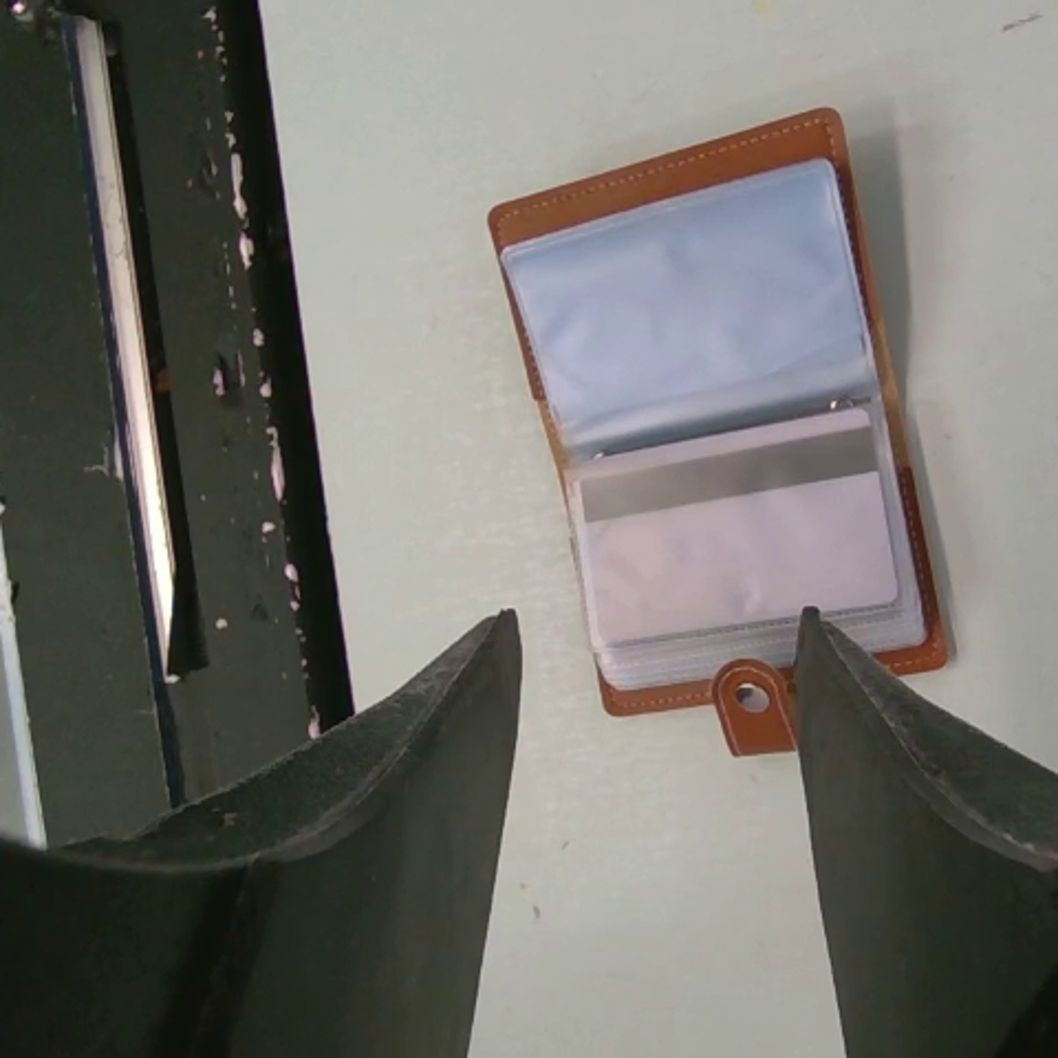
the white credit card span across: 54 mm
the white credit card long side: 89 mm
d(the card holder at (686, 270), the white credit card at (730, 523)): 71 mm
